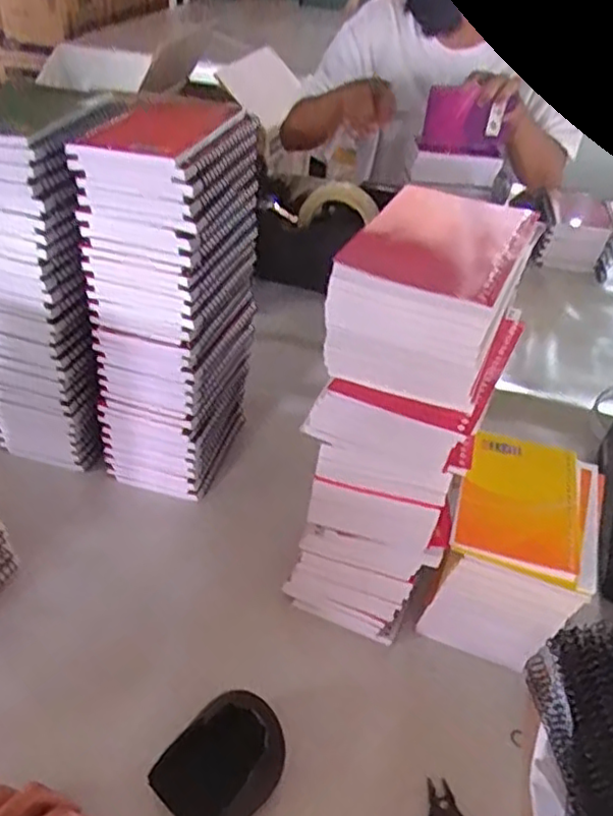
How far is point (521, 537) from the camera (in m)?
0.465
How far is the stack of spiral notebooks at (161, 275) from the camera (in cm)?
58.0
